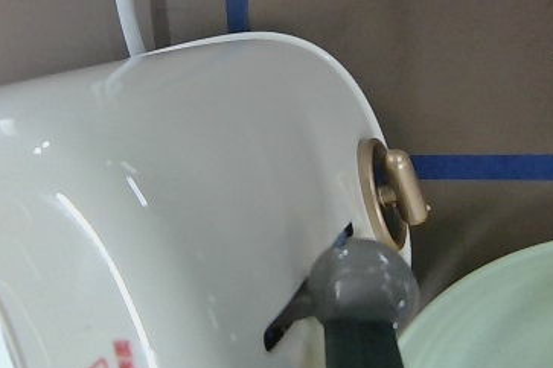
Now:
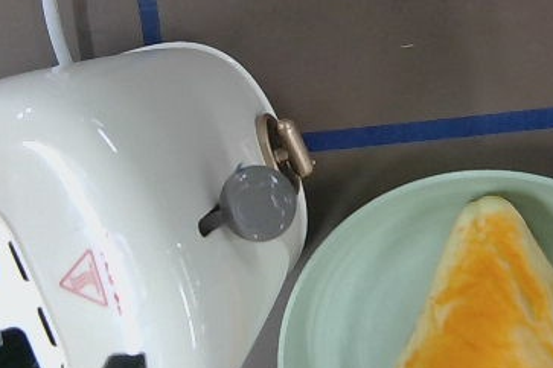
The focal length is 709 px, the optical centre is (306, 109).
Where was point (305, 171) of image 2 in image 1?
[416, 219]
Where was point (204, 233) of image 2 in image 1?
[272, 343]
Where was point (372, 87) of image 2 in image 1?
[513, 105]
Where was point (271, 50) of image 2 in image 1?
[384, 48]
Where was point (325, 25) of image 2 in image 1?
[457, 20]
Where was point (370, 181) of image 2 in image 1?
[499, 225]
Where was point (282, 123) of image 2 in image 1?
[392, 155]
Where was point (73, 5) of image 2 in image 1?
out of view
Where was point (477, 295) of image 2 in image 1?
out of view
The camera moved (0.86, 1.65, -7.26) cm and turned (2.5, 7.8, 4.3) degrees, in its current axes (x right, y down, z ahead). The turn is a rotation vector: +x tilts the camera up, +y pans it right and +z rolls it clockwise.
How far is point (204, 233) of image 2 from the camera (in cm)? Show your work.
Match in image 1: (272, 343)
Lens distortion: small
With the camera's turn undone = (272, 343) rotated by (-2.5, -7.8, -4.3) degrees = (192, 387)
Shift in y = 387 - 233 = 154 px
Pixels from centre = 387 - 109 = 278 px
Depth = (focal length × move down - pixels from centre × move ahead) / shift = (709 × 1.65 - 278 × (-7.26)) / 154 = (1169.85 - (-2018.28)) / 154 = 3188.13 / 154 = 20.7 cm
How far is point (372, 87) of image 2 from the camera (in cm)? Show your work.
Match in image 1: (513, 105)
Lens distortion: small
With the camera's turn undone = (513, 105) rotated by (-2.5, -7.8, -4.3) degrees = (412, 124)
Shift in x = 412 - 372 = 40 px
Pixels from centre = 412 - 306 = 106 px
Depth = (focal length × move right - pixels from centre × move ahead) / shift = (709 × 0.86 - 106 × (-7.26)) / 40 = (609.74 - (-769.56)) / 40 = 1379.3 / 40 = 34.5 cm
